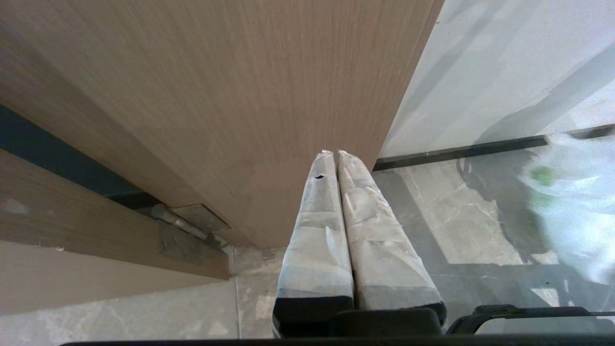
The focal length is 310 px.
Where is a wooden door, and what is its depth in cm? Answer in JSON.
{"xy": [215, 96], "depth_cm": 18.0}
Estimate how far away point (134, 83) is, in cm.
16.2
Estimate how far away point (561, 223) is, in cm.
70.4
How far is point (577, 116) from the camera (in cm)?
67.4
